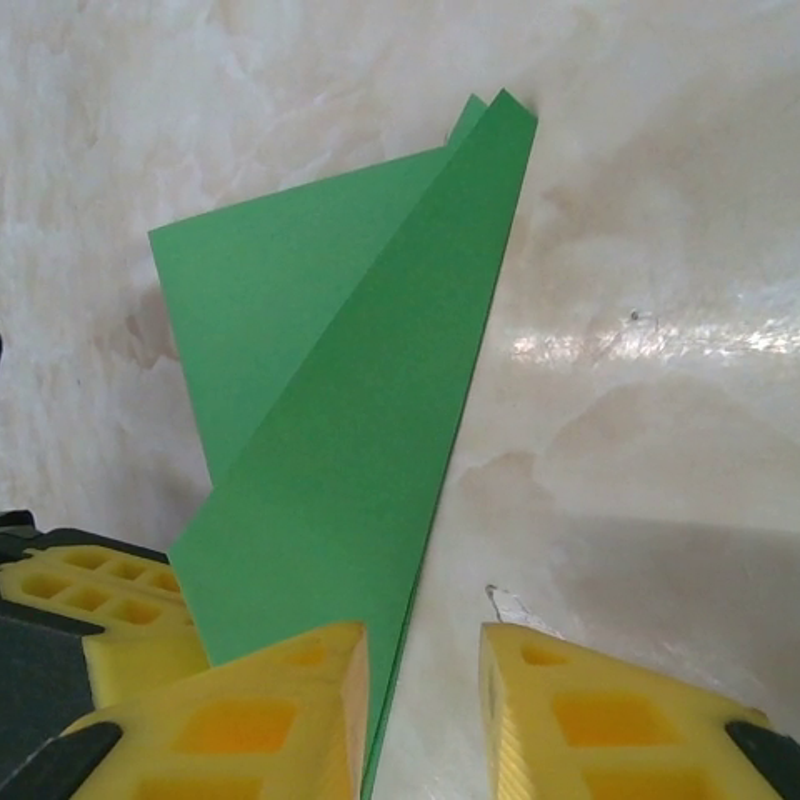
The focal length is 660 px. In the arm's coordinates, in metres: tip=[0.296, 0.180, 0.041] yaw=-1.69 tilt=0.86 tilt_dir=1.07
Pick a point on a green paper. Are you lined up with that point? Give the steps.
Green paper: pixel (307, 537)
Spot straight below the gripper: (556, 588)
Error right in the picture ≈ -0.049 m
Error up in the picture ≈ 0.000 m
Picture right, in the arm's axes = (cos(yaw), sin(yaw)) = (cos(-1.69), sin(-1.69)) = (-0.119, -0.993)
Picture up, in the arm's axes = (-sin(yaw), cos(yaw)) = (0.993, -0.119)
Move = error right × picture right + error up × picture up = -0.049 × (-0.119, -0.993) + 0.000 × (0.993, -0.119) = (0.006, 0.049) m
New position = tip + move = (0.296, 0.180) + (0.006, 0.049) = (0.302, 0.229) m
Length of the move = √(0.006² + 0.049²) = 0.049 m
Lined up (within 0.02 m)? 0.049 ≥ 0.02, so no
